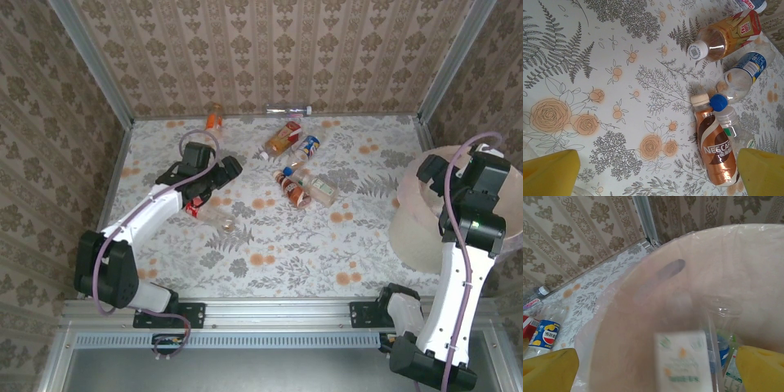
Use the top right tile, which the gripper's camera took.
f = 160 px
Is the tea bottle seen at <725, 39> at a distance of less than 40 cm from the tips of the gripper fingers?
yep
